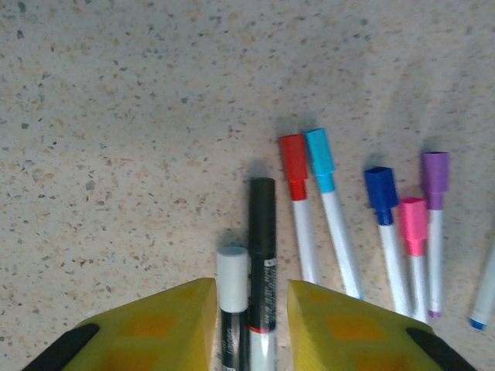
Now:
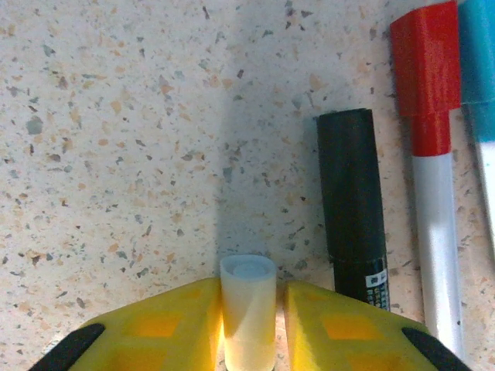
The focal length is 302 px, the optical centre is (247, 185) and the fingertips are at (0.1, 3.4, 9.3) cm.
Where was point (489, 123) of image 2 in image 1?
[322, 185]
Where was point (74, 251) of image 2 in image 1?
[107, 257]
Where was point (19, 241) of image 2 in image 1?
[73, 252]
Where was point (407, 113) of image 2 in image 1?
[287, 179]
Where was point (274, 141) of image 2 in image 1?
[223, 193]
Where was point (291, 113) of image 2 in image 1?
[231, 178]
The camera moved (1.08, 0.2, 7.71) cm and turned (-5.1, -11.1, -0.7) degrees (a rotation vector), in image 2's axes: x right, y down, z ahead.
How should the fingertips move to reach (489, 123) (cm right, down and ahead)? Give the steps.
Same point in image 1: (322, 185)
Lens distortion: small
With the camera's turn undone = (322, 185) rotated by (5.1, 11.1, 0.7) degrees = (389, 158)
Shift in x = 389 − 489 = -100 px
Pixels from centre = 389 − 247 = 142 px
Depth = (focal length × move right − pixels from centre × move ahead) / shift = (302 × 1.08 − 142 × 7.71) / (-100) = (326.16 − 1094.82) / (-100) = -768.66 / (-100) = 7.7 cm
Right of the camera = (x − centre x) × depth / focal length = (489 − 247) × 7.7 / 302 = 6.2 cm
Down from the camera = (y − centre y) × depth / focal length = (123 − 185) × 7.7 / 302 = -1.6 cm
Offset = (right, down, depth) − fingertips = (6.2, -1.6, 7.7) − (0.1, 3.4, 9.3) = (6.1, -5.0, -1.6) cm
Between the fingers? no
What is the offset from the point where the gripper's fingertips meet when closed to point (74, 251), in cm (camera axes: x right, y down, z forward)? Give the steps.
Same point in image 1: (107, 257)
Lens distortion: small
With the camera's turn undone = (107, 257) rotated by (5.1, 11.1, 0.7) degrees = (174, 224)
Shift in x = 174 − 74 = 100 px
Pixels from centre = 174 − 247 = -73 px
Depth = (focal length × move right − pixels from centre × move ahead) / shift = (302 × 1.08 − (-73) × 7.71) / 100 = (326.16 − (-562.83)) / 100 = 888.99 / 100 = 8.9 cm
Right of the camera = (x − centre x) × depth / focal length = (74 − 247) × 8.9 / 302 = -5.1 cm
Down from the camera = (y − centre y) × depth / focal length = (251 − 185) × 8.9 / 302 = 1.9 cm
Offset = (right, down, depth) − fingertips = (-5.1, 1.9, 8.9) − (0.1, 3.4, 9.3) = (-5.2, -1.5, -0.4) cm
Between the fingers? no
